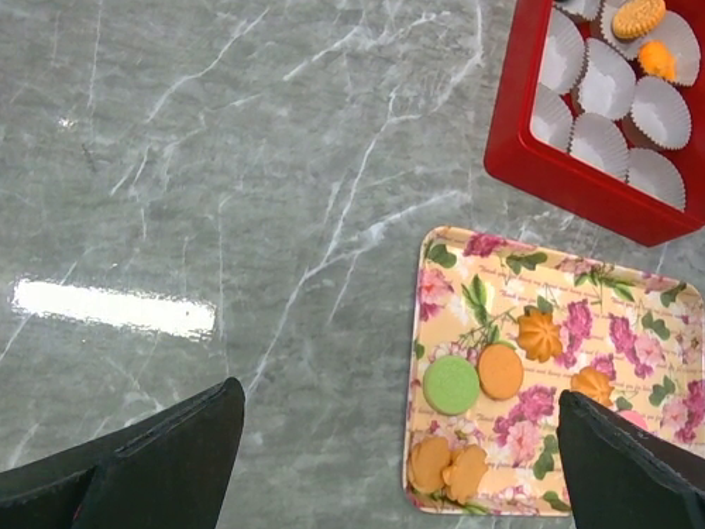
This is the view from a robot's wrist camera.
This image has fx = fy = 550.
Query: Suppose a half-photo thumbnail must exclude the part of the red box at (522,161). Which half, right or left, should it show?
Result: left
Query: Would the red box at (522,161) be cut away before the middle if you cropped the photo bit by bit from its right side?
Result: yes
